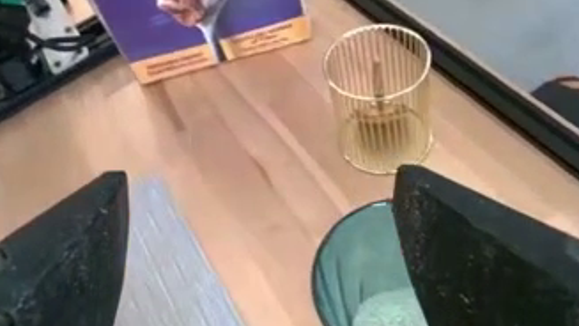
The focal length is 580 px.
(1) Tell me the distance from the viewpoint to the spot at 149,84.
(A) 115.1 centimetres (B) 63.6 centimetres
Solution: (B) 63.6 centimetres
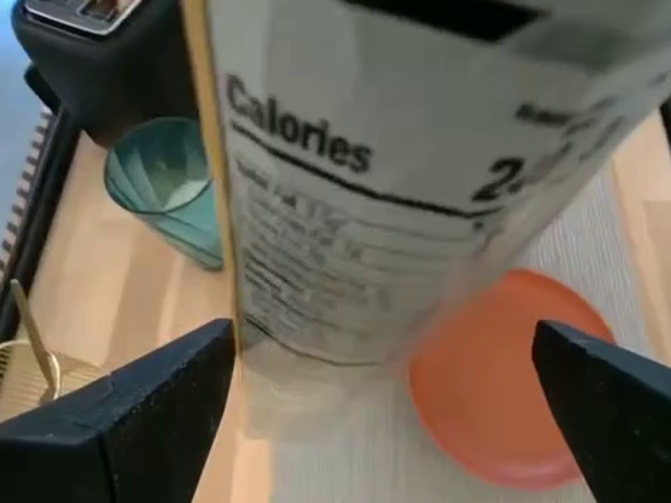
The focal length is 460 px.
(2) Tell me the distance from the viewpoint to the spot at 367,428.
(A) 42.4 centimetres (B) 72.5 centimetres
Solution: (A) 42.4 centimetres
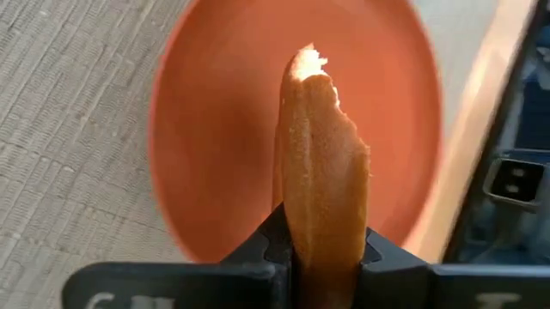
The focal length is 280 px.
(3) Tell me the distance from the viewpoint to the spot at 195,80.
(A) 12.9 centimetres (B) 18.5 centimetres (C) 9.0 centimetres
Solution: (A) 12.9 centimetres
